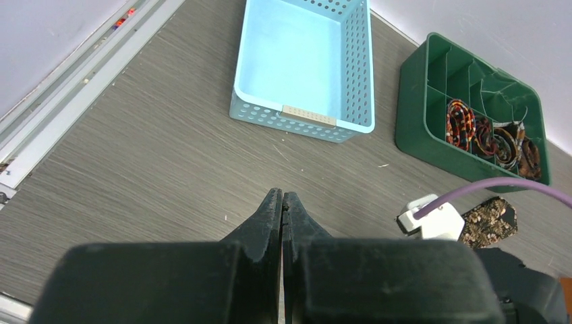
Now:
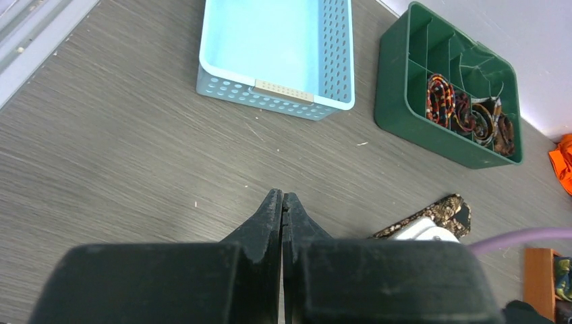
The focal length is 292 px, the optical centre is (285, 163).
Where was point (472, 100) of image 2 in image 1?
[494, 125]
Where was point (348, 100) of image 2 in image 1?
[368, 124]
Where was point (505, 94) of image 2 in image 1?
[529, 118]
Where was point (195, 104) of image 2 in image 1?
[228, 127]
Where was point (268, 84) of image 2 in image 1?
[294, 109]
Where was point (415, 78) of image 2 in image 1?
[434, 103]
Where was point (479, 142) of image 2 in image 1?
[502, 165]
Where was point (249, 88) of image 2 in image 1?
[277, 113]
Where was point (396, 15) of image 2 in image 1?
[416, 44]
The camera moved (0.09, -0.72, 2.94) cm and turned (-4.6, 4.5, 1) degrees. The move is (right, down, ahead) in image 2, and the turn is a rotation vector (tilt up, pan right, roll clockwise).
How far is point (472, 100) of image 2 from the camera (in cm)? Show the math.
Match in image 1: (494, 125)
Lens distortion: small
Corrected for the turn = (494, 125) rotated by (4.6, -4.5, -1) degrees = (463, 100)
Disparity in x = 463 - 472 = -9 px, too small to triangulate
Depth by eye ≈ 55.1 cm
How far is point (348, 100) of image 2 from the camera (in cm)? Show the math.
Match in image 1: (368, 124)
Lens distortion: small
Corrected for the turn = (368, 124) rotated by (4.6, -4.5, -1) degrees = (344, 100)
Disparity in x = 344 - 348 = -4 px, too small to triangulate
Depth by eye ≈ 40.0 cm
